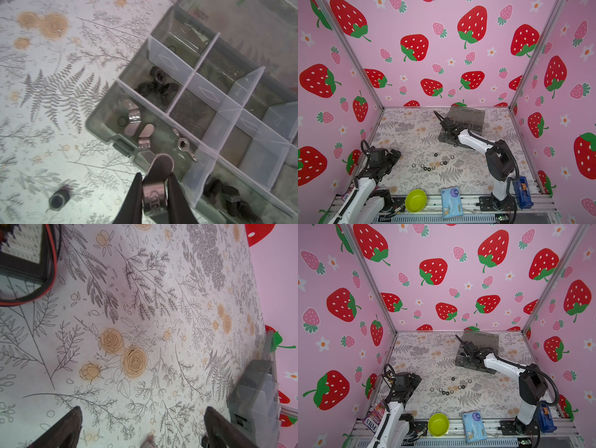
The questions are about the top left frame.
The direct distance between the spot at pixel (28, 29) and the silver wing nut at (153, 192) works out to 0.298 m.
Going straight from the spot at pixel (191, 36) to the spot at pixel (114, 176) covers 0.237 m.
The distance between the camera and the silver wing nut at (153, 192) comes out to 0.079 m.
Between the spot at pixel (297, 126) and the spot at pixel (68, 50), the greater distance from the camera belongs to the spot at pixel (68, 50).
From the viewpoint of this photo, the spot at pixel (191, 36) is 0.198 m away.
